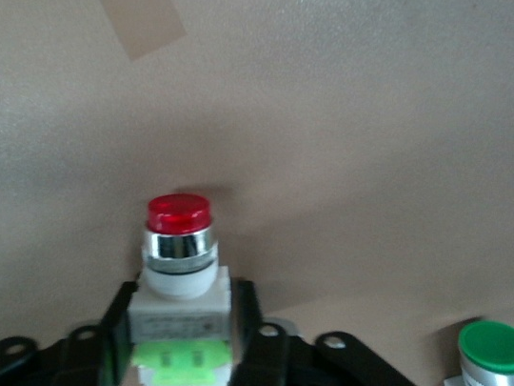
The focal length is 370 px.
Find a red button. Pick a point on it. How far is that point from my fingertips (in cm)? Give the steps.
Where the fingertips would meet: pixel (189, 302), depth ≈ 16.4 cm
Red button: pixel (176, 214), depth ≈ 12.8 cm
Forward = object depth - fingertip depth = 12.8 - 16.4 = -3.6 cm
Right of the fingertips ≈ -0.2 cm
Down from the fingertips ≈ -4.4 cm
Straight-line distance = √(forward² + right² + down²) = √((-3.6)² + (-0.2)² + (-4.4)²) = 5.7 cm
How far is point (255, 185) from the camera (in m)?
0.146
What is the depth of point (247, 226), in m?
0.150
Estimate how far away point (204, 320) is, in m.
0.131
